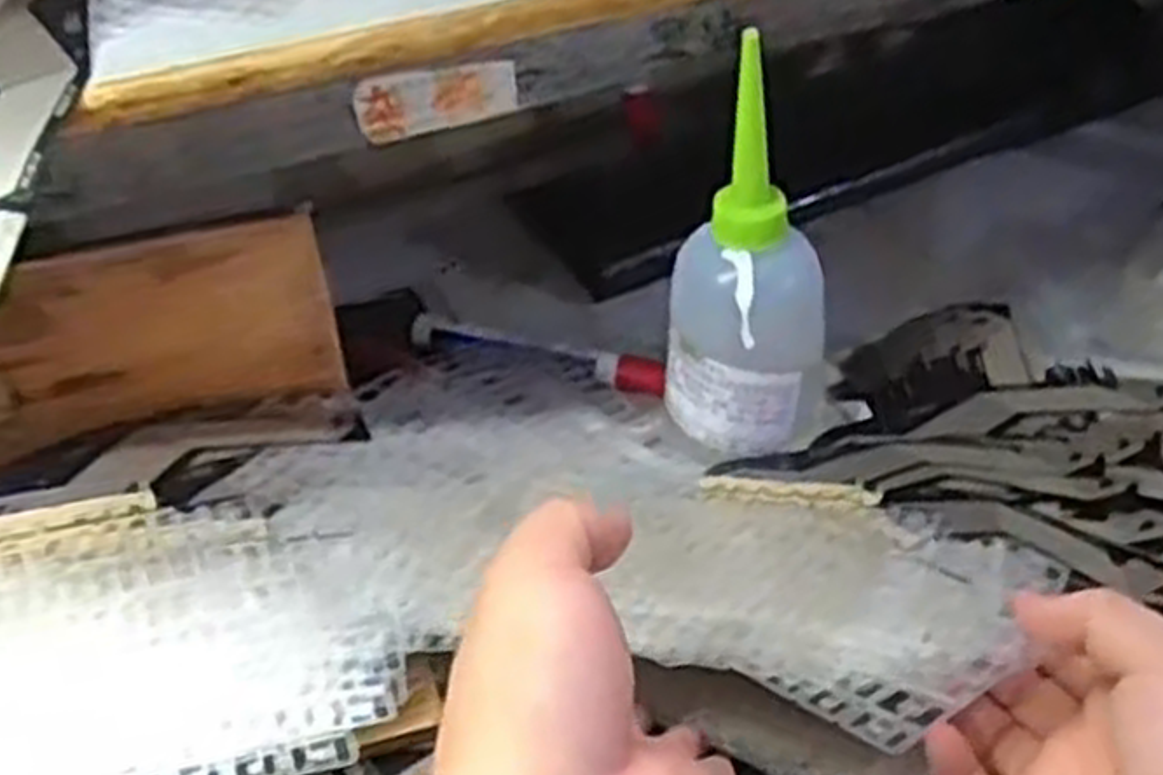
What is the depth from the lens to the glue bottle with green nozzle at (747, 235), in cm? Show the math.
Edges: (753, 26), (731, 458)
Physical span parallel to the image plane ≈ 16.0 cm
Span in pixels = sqrt((753 - 731)^2 + (458 - 26)^2) = 433 px
Focal length ≈ 1340 px
Distance from the camera = focal length * physical span / span in pixels = 1340 * 16.0 / 433 = 49.5 cm
